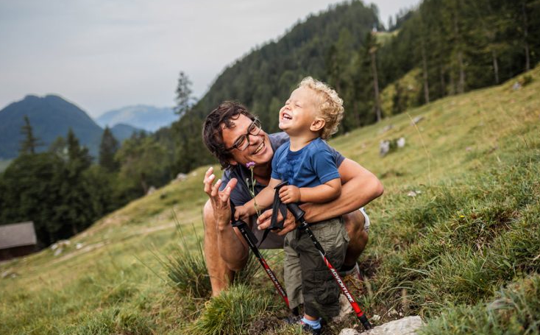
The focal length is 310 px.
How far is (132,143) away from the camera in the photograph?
72393 millimetres

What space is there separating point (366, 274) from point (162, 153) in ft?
236

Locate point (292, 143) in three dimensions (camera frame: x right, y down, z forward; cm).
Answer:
(21, -23, 289)

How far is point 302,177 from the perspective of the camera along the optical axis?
2734 mm

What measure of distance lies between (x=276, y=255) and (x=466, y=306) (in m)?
2.43

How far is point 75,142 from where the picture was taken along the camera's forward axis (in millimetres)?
68796

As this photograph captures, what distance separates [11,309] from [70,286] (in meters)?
1.38

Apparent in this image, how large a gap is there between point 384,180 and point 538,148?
170 inches

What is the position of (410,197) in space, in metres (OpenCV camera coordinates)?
(2.00, 0.43, 4.34)

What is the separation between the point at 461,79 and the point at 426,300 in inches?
1796

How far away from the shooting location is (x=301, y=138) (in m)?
2.84

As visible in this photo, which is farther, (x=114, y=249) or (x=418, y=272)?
(x=114, y=249)

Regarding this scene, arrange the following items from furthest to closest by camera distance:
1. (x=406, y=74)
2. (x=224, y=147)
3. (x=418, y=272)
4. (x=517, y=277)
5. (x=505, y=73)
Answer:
(x=406, y=74) > (x=505, y=73) > (x=224, y=147) > (x=418, y=272) > (x=517, y=277)

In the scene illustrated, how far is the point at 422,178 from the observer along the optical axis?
6816mm

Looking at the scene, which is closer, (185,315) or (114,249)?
(185,315)

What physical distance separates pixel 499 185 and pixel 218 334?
316 centimetres

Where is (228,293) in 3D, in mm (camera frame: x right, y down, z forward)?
(-406, 1229, 2995)

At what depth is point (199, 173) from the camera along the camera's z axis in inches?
1606

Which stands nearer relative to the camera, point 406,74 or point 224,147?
point 224,147

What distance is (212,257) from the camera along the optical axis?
346 cm

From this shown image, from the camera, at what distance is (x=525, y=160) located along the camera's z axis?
3.82 meters

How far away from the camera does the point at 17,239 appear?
40.6 metres

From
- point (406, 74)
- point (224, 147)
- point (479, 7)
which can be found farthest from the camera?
point (406, 74)
